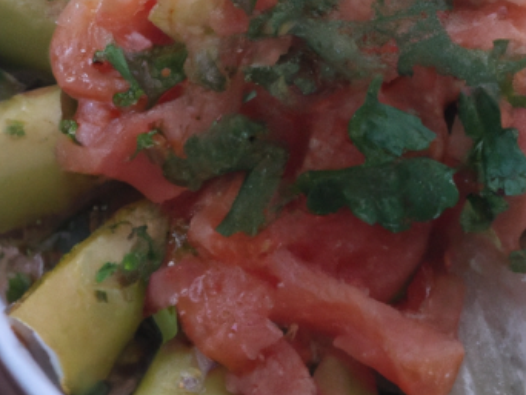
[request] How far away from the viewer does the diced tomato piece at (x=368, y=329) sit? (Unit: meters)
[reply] 0.187 m.
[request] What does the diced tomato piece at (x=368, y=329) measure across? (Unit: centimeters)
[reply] 1.2 cm.
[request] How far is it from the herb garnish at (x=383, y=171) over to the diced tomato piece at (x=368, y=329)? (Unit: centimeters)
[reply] 3.2 cm.
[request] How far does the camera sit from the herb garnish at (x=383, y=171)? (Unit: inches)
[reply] 7.1 in.
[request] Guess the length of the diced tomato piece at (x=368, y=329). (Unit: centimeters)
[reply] 4.3 cm.
